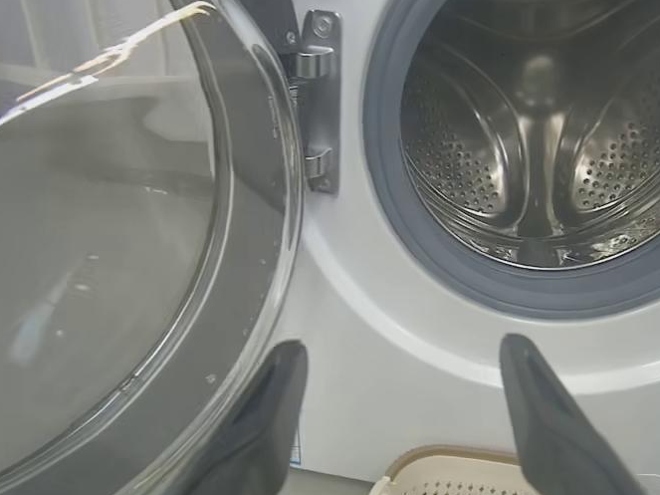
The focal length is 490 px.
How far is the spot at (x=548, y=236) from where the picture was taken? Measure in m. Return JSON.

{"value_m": 0.430}

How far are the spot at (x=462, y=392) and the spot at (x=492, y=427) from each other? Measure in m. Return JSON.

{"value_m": 0.055}

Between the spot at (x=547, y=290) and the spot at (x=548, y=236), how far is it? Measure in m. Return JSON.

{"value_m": 0.050}

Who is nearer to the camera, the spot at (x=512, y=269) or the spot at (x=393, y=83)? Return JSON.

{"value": "spot at (x=393, y=83)"}

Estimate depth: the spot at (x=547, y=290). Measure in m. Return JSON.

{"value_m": 0.420}

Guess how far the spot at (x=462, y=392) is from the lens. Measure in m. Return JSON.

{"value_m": 0.472}

